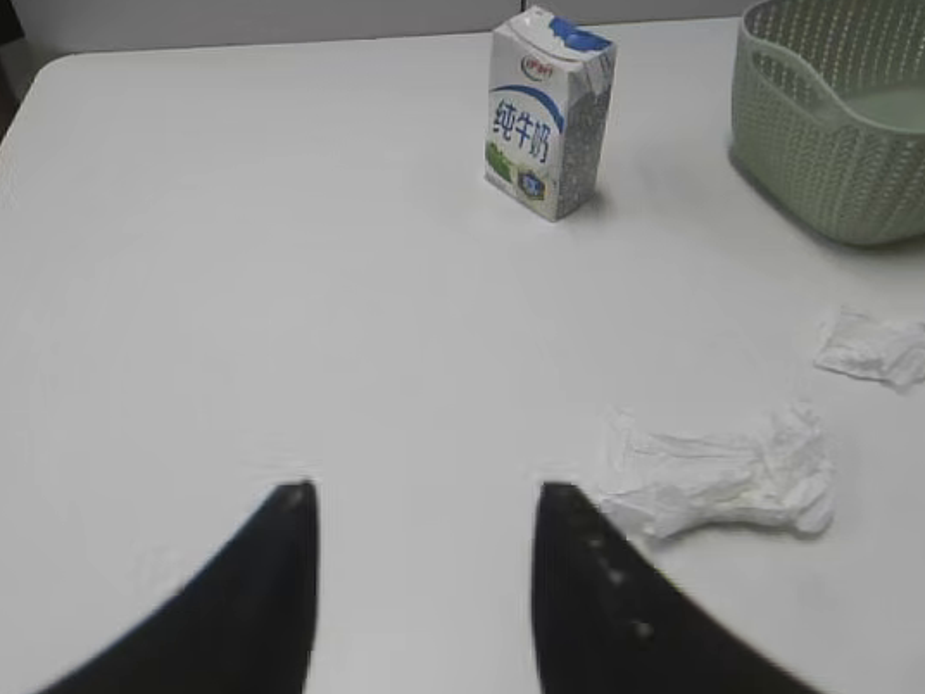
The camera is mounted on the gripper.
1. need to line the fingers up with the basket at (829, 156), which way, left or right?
Right
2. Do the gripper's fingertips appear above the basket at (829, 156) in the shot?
No
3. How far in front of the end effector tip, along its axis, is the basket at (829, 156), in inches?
14.0in
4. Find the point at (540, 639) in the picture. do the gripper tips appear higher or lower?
Higher
